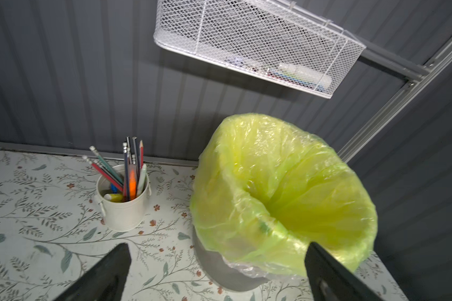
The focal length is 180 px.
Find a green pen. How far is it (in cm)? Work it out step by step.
Pixel: (92, 148)
Edges: (90, 146), (122, 183)
Span in pixels = sqrt((122 - 90)^2 + (183 - 146)^2) = 49 px
True span ≈ 10.0 cm
Depth = focal length * true span / span in pixels = 180 * 10.0 / 49 = 36.7 cm
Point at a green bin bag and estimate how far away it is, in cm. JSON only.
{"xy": [278, 195], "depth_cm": 41.3}
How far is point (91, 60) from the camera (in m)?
0.394
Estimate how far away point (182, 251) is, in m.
0.418
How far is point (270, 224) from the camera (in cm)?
20.0
